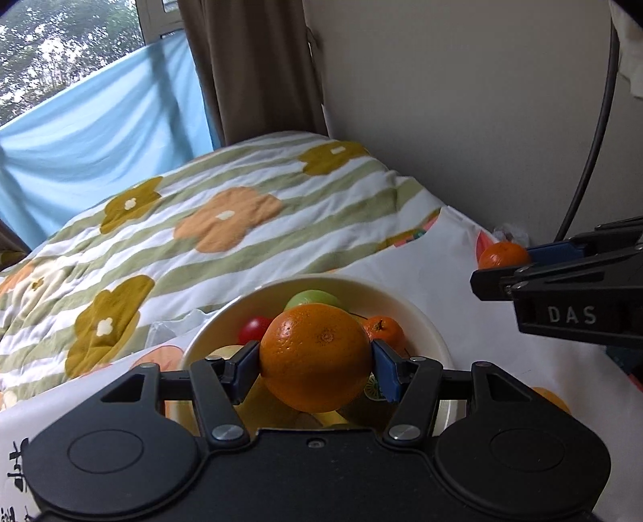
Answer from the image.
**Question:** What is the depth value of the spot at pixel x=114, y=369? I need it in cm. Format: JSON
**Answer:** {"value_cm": 24.8}

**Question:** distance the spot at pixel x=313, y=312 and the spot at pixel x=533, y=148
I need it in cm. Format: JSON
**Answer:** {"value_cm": 70.0}

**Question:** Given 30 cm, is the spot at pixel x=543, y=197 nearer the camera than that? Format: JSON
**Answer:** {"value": false}

